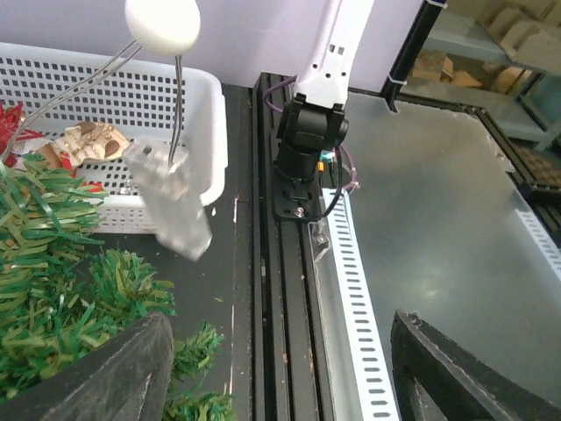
If I drew a straight line from the surface at column 453, row 110 to the surface at column 202, row 145, how long would it be?
A. 0.661 meters
B. 0.446 meters
C. 0.978 meters
Answer: A.
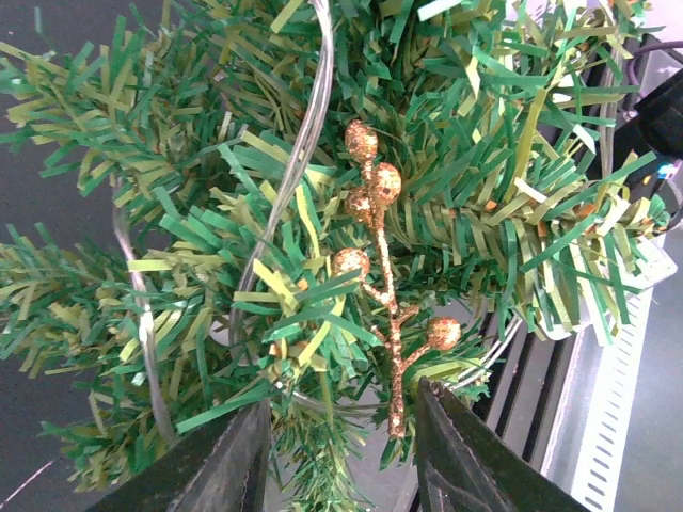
If I drew a straight line from the surface at column 599, row 419 to the surface at column 649, row 365, how long would it be?
A. 0.089 meters
B. 0.042 meters
C. 0.187 meters
D. 0.020 meters
Answer: A.
